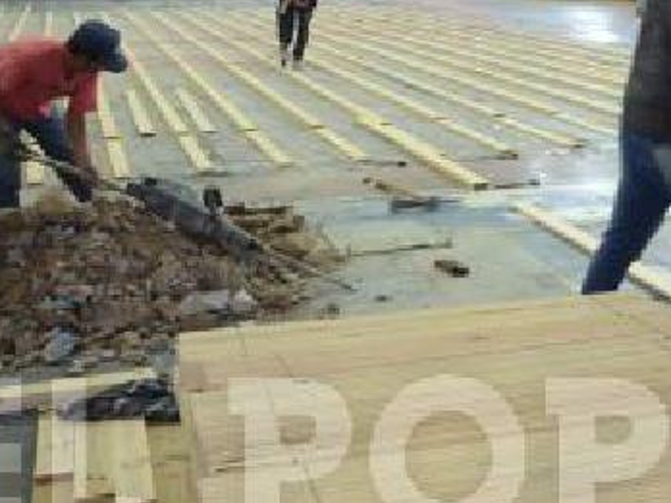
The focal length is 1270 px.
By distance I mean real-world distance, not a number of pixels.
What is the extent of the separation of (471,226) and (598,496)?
5135 mm

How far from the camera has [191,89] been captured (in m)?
13.8

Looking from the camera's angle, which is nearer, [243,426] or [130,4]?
[243,426]

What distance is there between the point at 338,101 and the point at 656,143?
860cm

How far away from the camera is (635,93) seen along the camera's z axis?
4.30 m

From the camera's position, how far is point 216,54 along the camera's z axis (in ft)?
57.5

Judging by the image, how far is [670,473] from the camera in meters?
2.30

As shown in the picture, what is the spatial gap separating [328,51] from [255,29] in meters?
4.09

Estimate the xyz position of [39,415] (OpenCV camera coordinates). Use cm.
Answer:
(-99, 56, 469)

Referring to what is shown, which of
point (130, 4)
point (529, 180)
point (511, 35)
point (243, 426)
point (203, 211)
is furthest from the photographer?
point (130, 4)

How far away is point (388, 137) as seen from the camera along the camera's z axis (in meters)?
10.4

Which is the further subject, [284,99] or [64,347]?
[284,99]

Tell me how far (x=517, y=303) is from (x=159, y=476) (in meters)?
1.26

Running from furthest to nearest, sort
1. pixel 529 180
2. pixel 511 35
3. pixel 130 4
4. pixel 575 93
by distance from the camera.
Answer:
pixel 130 4
pixel 511 35
pixel 575 93
pixel 529 180

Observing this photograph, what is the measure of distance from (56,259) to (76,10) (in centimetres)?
2326

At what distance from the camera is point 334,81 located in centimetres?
1437

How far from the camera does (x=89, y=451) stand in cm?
427

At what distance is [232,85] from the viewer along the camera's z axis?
558 inches

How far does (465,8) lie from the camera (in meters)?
27.6

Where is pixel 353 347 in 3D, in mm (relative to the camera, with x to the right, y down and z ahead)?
(47, 236, 3190)

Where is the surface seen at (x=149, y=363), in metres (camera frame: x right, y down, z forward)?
(-0.70, 0.43, 5.17)

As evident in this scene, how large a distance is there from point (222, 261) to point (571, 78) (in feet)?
28.5
